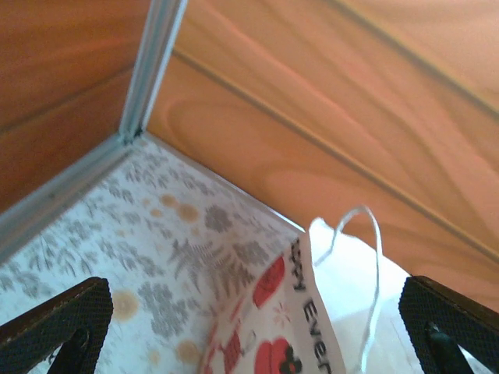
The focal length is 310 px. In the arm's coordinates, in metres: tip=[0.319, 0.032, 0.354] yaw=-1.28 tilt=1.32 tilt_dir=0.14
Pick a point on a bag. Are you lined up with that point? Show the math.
Bag: pixel (343, 273)
Where the gripper would land if lowered straight down: below the picture
Gap right in the picture ≈ 0.171 m
Gap up in the picture ≈ 0.119 m
Picture right, in the arm's axes = (cos(yaw), sin(yaw)) = (cos(-1.28), sin(-1.28)) = (0.287, -0.958)
Picture up, in the arm's axes = (-sin(yaw), cos(yaw)) = (0.958, 0.287)
Move = gap right × picture right + gap up × picture up = 0.171 × (0.287, -0.958) + 0.119 × (0.958, 0.287) = (0.163, -0.130) m
Target = tip + move = (0.319, 0.032) + (0.163, -0.130) = (0.482, -0.098) m
Distance to move = √(0.163² + (-0.130)²) = 0.208 m
Lined up (within 0.02 m)? 0.208 ≥ 0.02, so no
